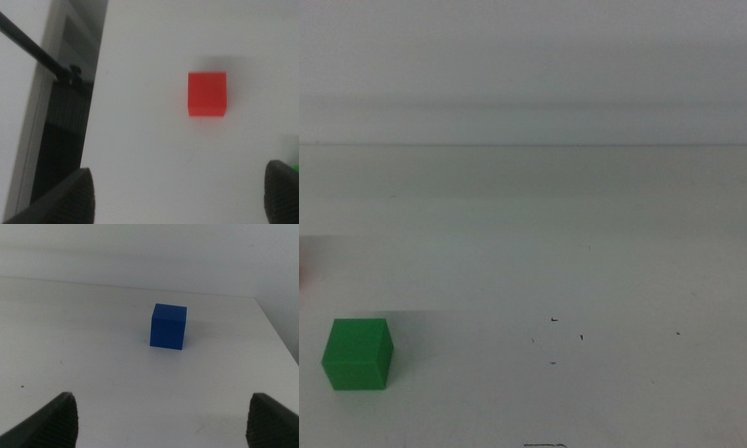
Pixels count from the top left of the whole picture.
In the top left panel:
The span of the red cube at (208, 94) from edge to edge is 49 millimetres.
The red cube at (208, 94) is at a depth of 354 millimetres.
